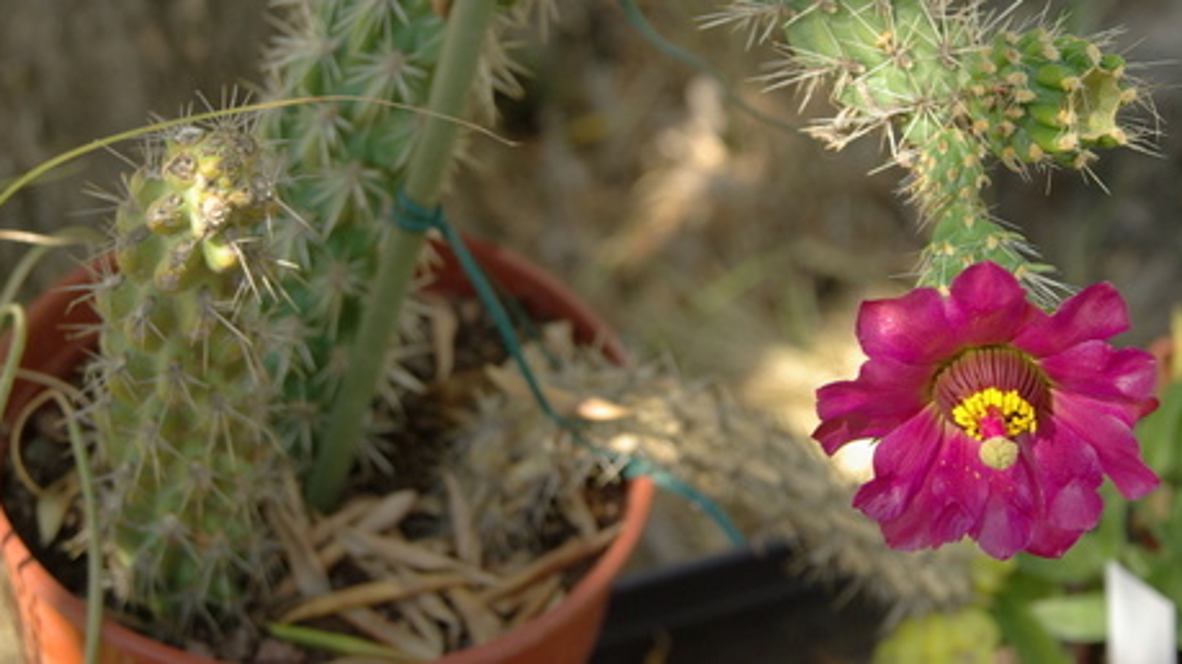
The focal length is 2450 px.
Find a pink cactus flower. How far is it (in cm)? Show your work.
Location: (992, 415)
Edges: (822, 420), (1157, 405)
Size in the image = √((1157 − 822)² + (420 − 405)²) = 335 px
True size ≈ 6.3 cm
Distance from the camera = focal length × true size ÷ size in the image = 2450 × 6.3 ÷ 335 = 46.1 cm
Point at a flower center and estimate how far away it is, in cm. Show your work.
Location: (995, 400)
Edges: (966, 351), (1018, 454)
Size in the image = √((1018 − 966)² + (454 − 351)²) = 115 px
True size ≈ 2.1 cm
Distance from the camera = focal length × true size ÷ size in the image = 2450 × 2.1 ÷ 115 = 44.7 cm
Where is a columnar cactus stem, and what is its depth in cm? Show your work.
Location: (189, 377)
Edges: (184, 624), (199, 129)
Size in the image = √((199 − 184)² + (624 − 129)²) = 495 px
True size ≈ 10.4 cm
Distance from the camera = focal length × true size ÷ size in the image = 2450 × 10.4 ÷ 495 = 51.5 cm
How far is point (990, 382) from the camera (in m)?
0.455
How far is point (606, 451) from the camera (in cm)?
60.1
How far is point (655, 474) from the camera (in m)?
0.603
